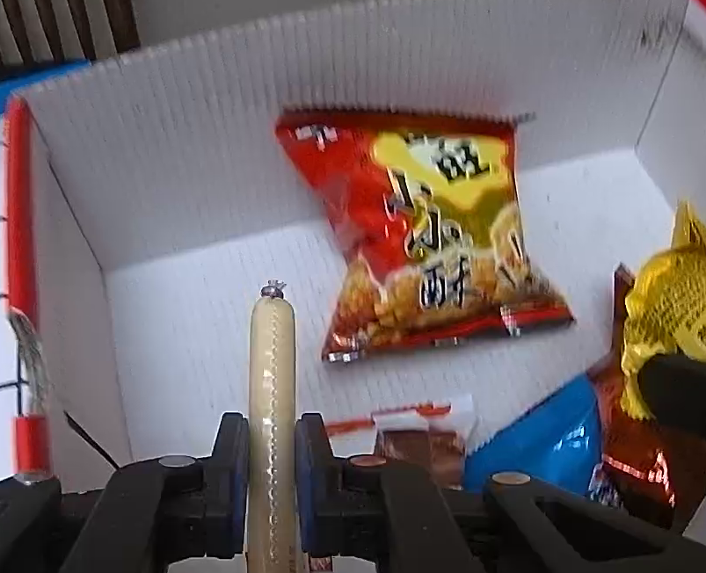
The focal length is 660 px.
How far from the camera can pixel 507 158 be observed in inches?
9.34

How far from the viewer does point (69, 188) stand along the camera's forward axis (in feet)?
0.73

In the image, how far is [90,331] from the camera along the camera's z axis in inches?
8.43

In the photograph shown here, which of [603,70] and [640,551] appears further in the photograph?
[603,70]

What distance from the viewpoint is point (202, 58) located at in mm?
202

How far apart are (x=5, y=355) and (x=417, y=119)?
0.19 m

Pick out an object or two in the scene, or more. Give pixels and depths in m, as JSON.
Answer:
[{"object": "white box", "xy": [190, 109], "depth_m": 0.217}]

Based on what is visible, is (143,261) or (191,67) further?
(143,261)

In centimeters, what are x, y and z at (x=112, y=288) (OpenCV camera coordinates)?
(-10.2, 0.1, 26.8)

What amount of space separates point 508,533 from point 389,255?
15.1 centimetres

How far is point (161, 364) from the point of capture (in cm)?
25.1

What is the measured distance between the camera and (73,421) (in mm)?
162

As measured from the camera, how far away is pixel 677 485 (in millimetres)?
190

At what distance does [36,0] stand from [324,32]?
2.528ft

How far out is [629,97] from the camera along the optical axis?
11.13 inches

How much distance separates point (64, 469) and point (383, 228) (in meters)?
0.13

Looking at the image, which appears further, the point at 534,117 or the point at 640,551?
the point at 534,117

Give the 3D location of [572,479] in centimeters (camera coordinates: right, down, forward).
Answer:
(6.7, 5.7, 18.3)
